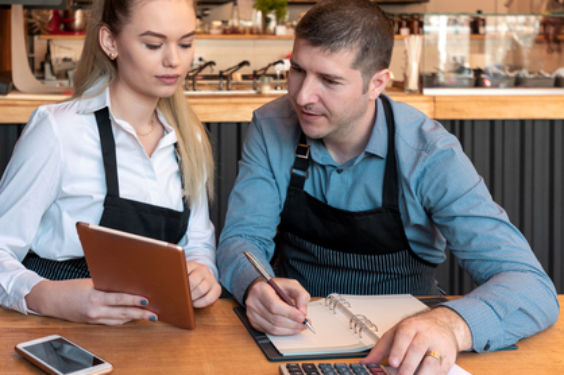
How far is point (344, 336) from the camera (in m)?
1.25
